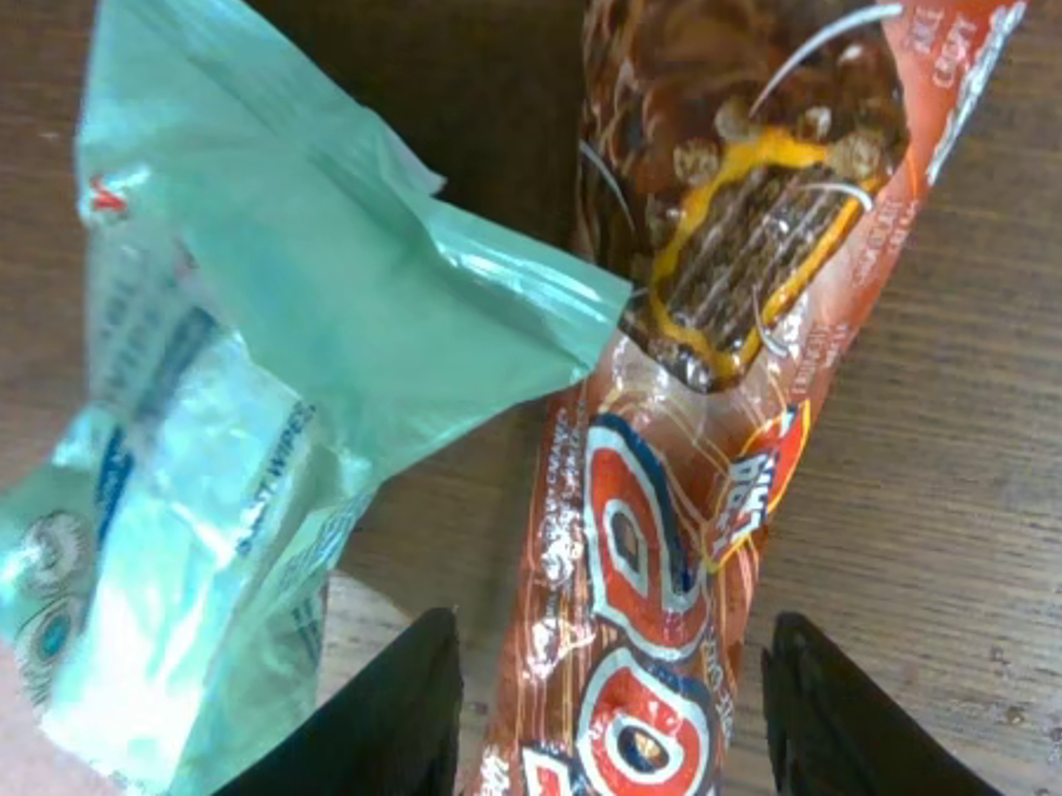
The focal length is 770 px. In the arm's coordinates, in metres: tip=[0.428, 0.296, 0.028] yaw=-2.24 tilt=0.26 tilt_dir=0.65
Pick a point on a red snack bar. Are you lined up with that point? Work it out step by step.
Red snack bar: pixel (792, 62)
Where the gripper would land: (622, 614)
Gap right in the picture ≈ 0.016 m
Gap up in the picture ≈ 0.068 m
Picture right, in the arm's axes = (cos(yaw), sin(yaw)) = (cos(-2.24), sin(-2.24)) = (-0.620, -0.784)
Picture up, in the arm's axes = (-sin(yaw), cos(yaw)) = (0.784, -0.620)
Move = gap right × picture right + gap up × picture up = 0.016 × (-0.620, -0.784) + 0.068 × (0.784, -0.620) = (0.043, -0.055) m
New position = tip + move = (0.428, 0.296) + (0.043, -0.055) = (0.471, 0.241) m
Length of the move = √(0.043² + (-0.055)²) = 0.070 m
Lined up (within 0.02 m)? 0.070 ≥ 0.02, so no
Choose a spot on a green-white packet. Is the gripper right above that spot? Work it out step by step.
Green-white packet: pixel (326, 316)
Where the gripper would land: (622, 614)
Gap right in the picture ≈ -0.030 m
Gap up in the picture ≈ 0.043 m
Picture right, in the arm's axes = (cos(yaw), sin(yaw)) = (cos(-2.24), sin(-2.24)) = (-0.620, -0.784)
Picture up, in the arm's axes = (-sin(yaw), cos(yaw)) = (0.784, -0.620)
Move = gap right × picture right + gap up × picture up = -0.030 × (-0.620, -0.784) + 0.043 × (0.784, -0.620) = (0.052, -0.003) m
New position = tip + move = (0.428, 0.296) + (0.052, -0.003) = (0.480, 0.293) m
Length of the move = √(0.052² + (-0.003)²) = 0.052 m
Lined up (within 0.02 m)? 0.052 ≥ 0.02, so no
